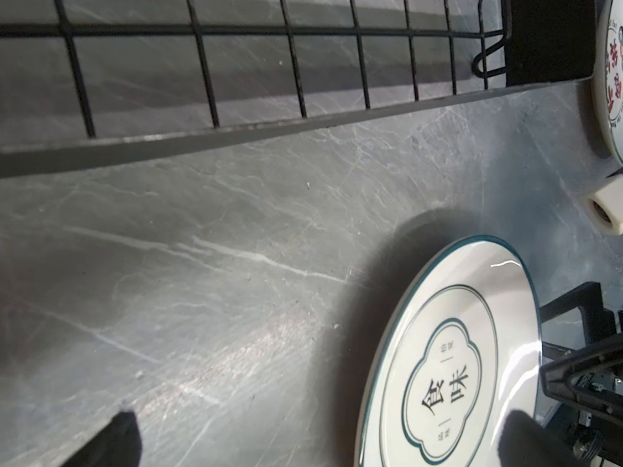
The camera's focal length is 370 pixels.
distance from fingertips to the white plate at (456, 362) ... 7.3 inches
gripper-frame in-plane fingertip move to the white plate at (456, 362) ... right by 3.5 inches and down by 4.2 inches
